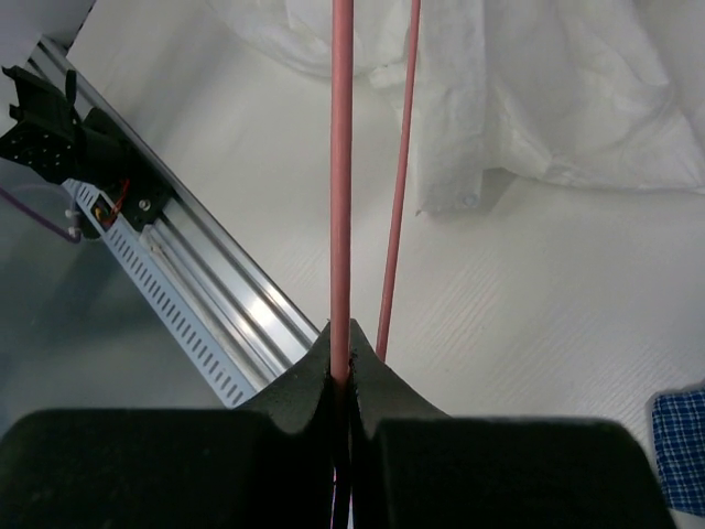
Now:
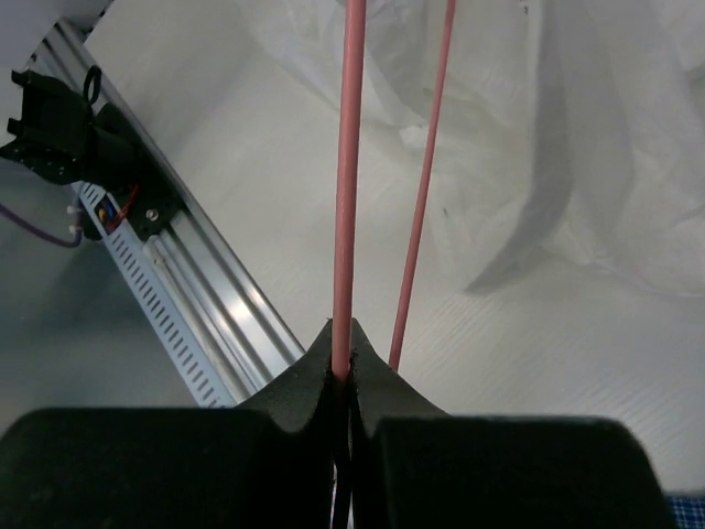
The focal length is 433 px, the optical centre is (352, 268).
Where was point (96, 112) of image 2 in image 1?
[82, 115]
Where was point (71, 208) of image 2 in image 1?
[68, 212]
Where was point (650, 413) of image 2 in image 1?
[631, 313]
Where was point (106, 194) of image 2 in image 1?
[100, 193]
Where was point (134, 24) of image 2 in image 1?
[110, 31]
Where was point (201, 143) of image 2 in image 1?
[183, 131]
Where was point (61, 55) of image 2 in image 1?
[45, 71]
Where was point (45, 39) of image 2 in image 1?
[30, 58]
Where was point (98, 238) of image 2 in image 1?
[97, 236]
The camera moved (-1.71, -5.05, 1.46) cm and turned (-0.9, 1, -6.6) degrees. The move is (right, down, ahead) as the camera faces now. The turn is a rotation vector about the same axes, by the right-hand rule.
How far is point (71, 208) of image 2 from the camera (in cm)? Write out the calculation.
In image 1: (68, 212)
Lens distortion: small
Without the rotation = (68, 212) rotated by (0.9, -1, 6.6) degrees = (65, 171)
Parallax in y = 171 - 208 = -37 px
Pixels from centre = 171 - 268 = -97 px
Depth = (focal length * move down - pixels from centre * move ahead) / parallax = (433 * (-5.05) - (-97) * 1.46) / (-37) = (-2186.65 - (-141.62)) / (-37) = -2045.03 / (-37) = 55.3 cm
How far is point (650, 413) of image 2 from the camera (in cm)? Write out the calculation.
In image 1: (631, 313)
Lens distortion: small
Without the rotation = (631, 313) rotated by (0.9, -1, 6.6) degrees = (613, 337)
Parallax in y = 337 - 413 = -76 px
Pixels from centre = 337 - 268 = 69 px
Depth = (focal length * move down - pixels from centre * move ahead) / parallax = (433 * (-5.05) - 69 * 1.46) / (-76) = (-2186.65 - 100.74) / (-76) = -2287.39 / (-76) = 30.1 cm
